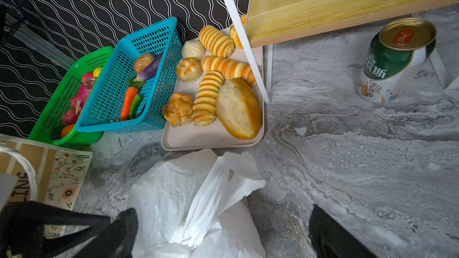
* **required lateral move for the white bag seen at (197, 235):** Left
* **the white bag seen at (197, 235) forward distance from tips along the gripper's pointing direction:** 4.9cm
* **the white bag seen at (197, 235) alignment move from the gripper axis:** Left: 2.6cm / down: 9.6cm
